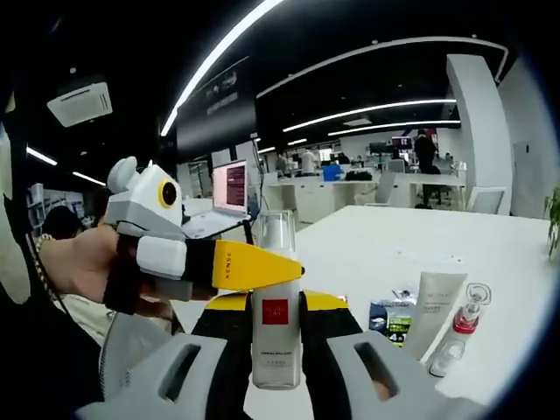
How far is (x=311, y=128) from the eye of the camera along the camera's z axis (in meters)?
5.255

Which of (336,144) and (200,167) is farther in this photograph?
(336,144)

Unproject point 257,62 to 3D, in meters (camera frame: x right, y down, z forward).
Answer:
(-0.311, -2.336, 2.229)

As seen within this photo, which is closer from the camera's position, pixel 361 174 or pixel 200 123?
pixel 200 123

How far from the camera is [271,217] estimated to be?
0.131 metres

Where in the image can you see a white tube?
(435, 302)

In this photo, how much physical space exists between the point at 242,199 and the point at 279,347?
2.346 ft

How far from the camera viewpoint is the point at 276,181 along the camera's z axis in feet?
13.116

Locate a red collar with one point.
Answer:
[462,325]

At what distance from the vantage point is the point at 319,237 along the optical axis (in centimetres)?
78.4

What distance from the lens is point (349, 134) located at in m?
5.135

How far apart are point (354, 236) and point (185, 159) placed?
3.013 ft

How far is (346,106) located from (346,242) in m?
4.779

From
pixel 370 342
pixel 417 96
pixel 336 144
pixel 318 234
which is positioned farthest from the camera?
pixel 336 144

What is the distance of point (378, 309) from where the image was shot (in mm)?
315

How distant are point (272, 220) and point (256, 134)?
0.531m

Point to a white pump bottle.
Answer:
[275,346]

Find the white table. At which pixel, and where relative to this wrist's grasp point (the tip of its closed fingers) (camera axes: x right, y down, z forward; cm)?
(376, 253), offset (32.5, 9.0, 42.6)

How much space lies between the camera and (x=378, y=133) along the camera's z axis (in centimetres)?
479.2

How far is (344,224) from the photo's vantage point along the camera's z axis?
0.893 metres

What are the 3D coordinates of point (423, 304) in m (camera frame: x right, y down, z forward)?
(0.165, 0.107, 0.140)
